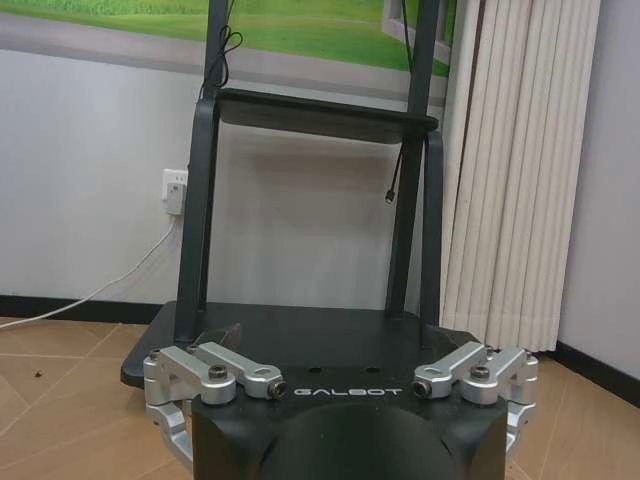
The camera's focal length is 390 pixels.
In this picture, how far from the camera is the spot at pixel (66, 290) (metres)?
Around 1.062 m
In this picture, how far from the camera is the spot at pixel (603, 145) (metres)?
Around 1.021 m
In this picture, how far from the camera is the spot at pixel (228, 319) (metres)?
Around 0.954 m
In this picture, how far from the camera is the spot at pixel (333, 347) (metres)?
Around 0.838 m
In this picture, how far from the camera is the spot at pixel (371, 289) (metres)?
Around 1.174 m
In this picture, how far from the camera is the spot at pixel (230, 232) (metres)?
Around 1.101 m
